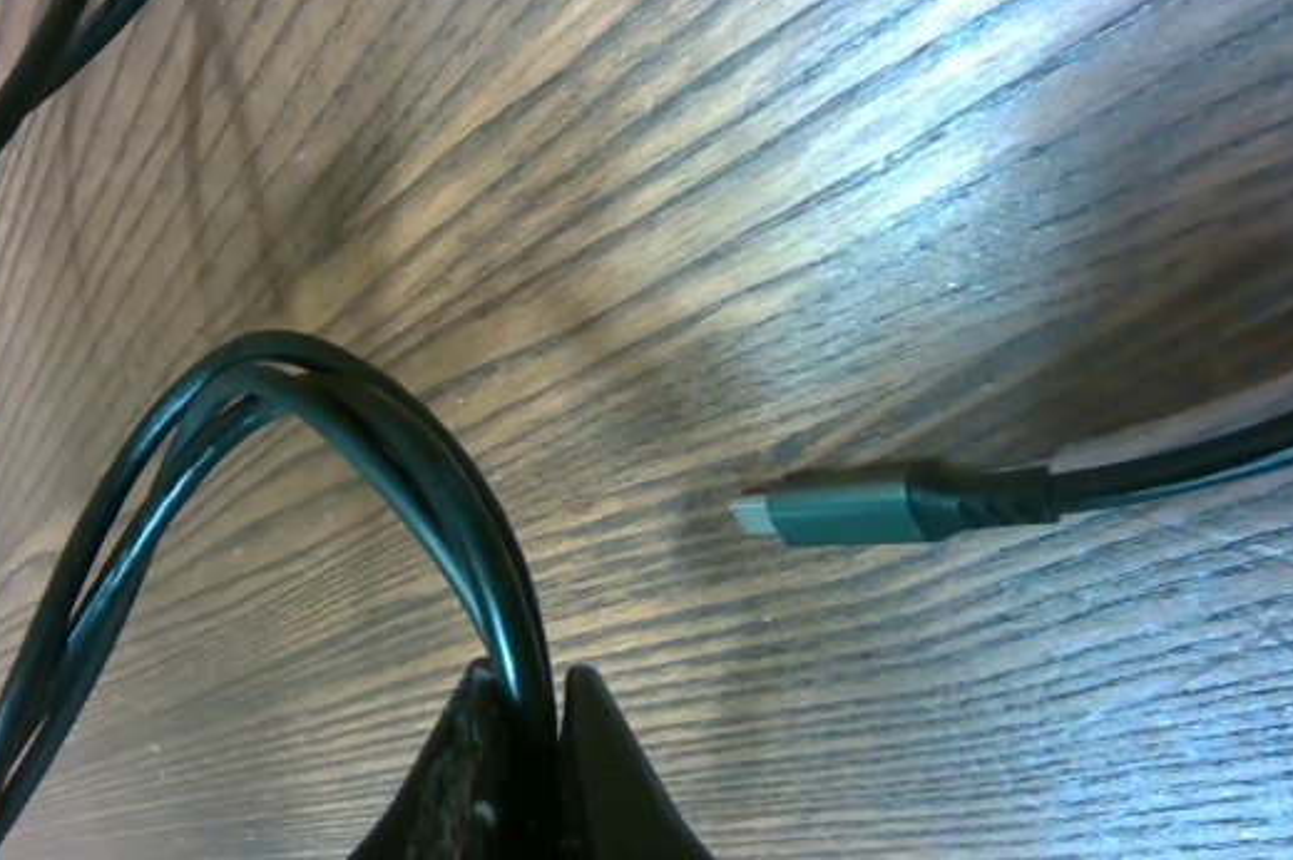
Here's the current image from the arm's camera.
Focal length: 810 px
How wide is the small connector at (896, 503), so I know how far to open the claw? (Unit: centimetres)
Answer: 1.1 cm
What's the depth to the small connector at (896, 503)?
A: 6.4 cm
B: 10.8 cm
Answer: B
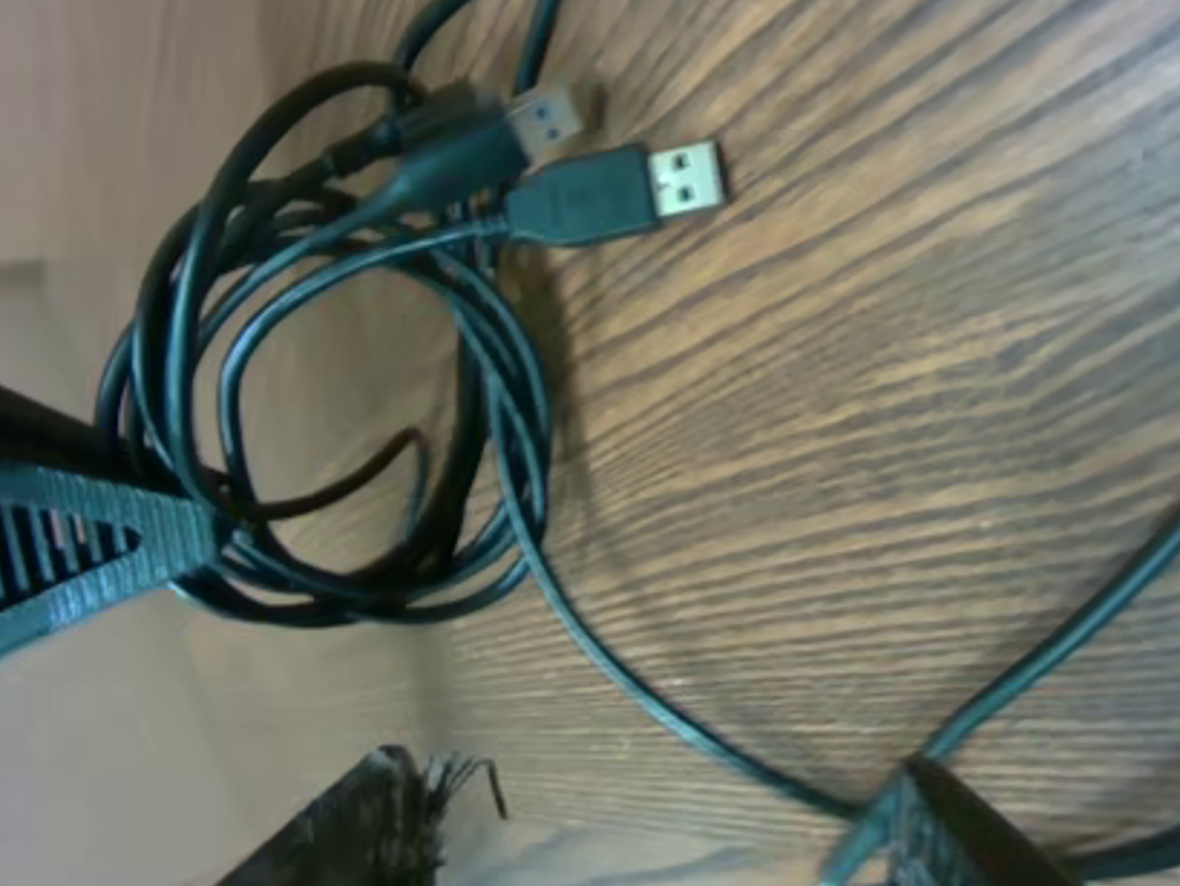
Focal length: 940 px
What's the depth to the small connector at (588, 199)?
A: 18.7 cm
B: 11.4 cm
Answer: A
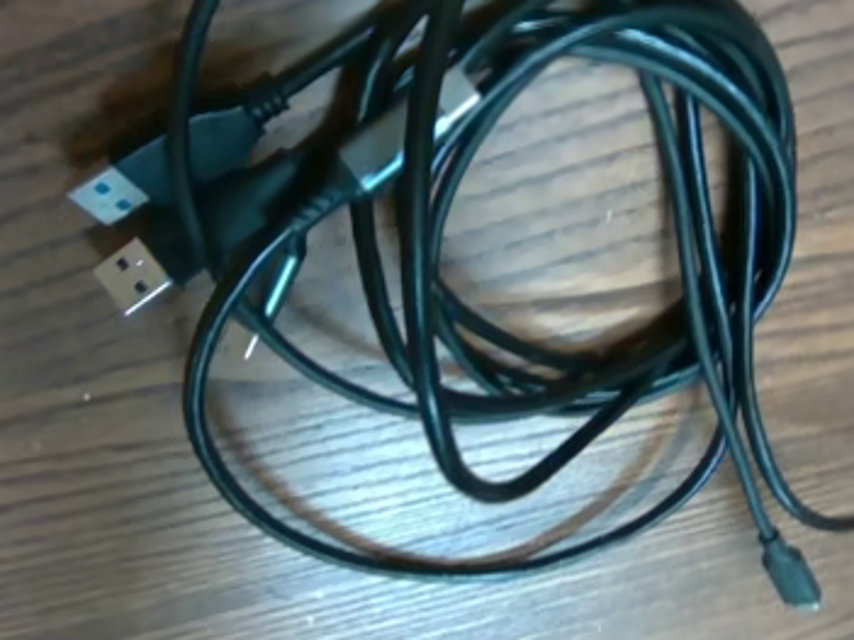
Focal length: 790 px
What's the depth to the small connector at (137, 281)?
A: 1.7 cm
B: 3.7 cm
C: 8.0 cm
D: 17.1 cm
Answer: D
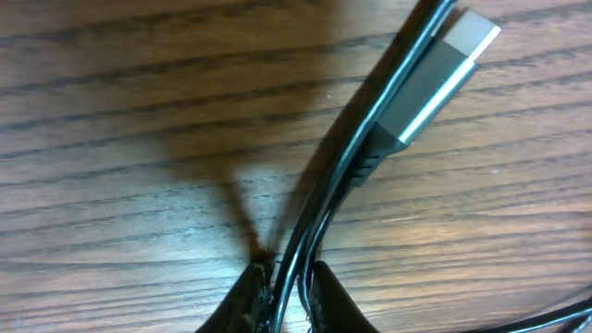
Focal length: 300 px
What's the depth to the small connector at (445, 67)?
A: 6.3 cm
B: 1.3 cm
C: 2.9 cm
D: 0.6 cm
Answer: A
